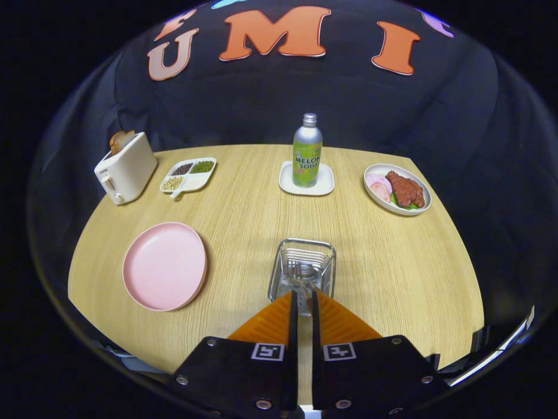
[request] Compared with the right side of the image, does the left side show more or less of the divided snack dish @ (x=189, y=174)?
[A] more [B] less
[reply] A
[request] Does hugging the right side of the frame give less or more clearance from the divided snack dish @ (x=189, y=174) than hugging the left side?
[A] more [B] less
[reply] A
